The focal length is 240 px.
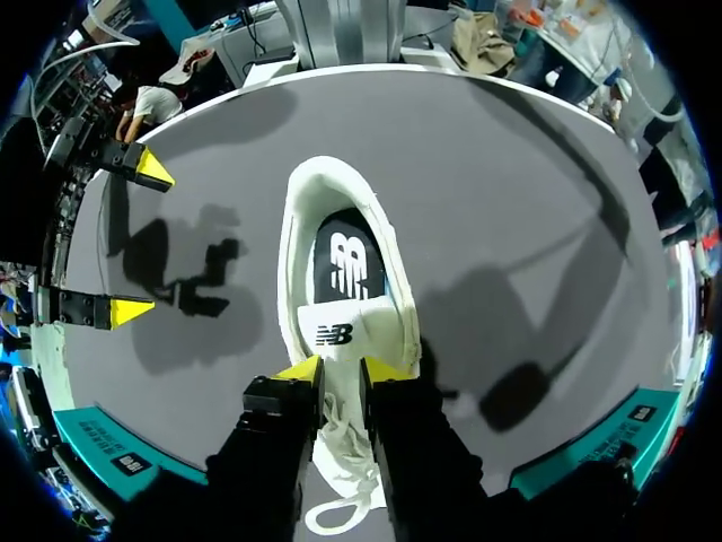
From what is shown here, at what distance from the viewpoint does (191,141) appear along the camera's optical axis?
0.973 feet

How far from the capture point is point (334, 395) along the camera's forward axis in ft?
0.398

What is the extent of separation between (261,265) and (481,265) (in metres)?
0.229

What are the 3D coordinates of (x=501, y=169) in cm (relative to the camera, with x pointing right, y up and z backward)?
(18.9, 12.8, -24.2)

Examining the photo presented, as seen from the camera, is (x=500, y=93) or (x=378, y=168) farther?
(x=500, y=93)

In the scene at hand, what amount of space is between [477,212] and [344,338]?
204mm

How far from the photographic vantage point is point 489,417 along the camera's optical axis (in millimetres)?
188

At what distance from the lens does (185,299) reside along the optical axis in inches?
9.35

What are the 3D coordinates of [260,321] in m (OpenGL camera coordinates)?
(-0.095, -0.052, -0.227)

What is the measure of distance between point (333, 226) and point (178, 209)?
249 mm

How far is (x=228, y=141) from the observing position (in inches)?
11.15

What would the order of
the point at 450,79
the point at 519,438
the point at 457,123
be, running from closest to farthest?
the point at 519,438 → the point at 457,123 → the point at 450,79

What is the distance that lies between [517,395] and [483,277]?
14.2 centimetres

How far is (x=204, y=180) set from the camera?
0.271 metres

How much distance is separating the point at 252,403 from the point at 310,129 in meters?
0.310

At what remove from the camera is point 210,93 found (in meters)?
1.214

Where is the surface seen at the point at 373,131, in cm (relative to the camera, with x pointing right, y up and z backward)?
(2.6, 17.5, -26.4)

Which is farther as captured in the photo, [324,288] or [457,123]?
[457,123]

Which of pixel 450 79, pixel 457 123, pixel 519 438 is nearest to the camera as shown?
pixel 519 438

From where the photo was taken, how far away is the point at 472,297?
216 mm

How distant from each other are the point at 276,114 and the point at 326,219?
0.752 feet

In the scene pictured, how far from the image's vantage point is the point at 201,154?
0.285m

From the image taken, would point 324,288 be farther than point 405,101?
No
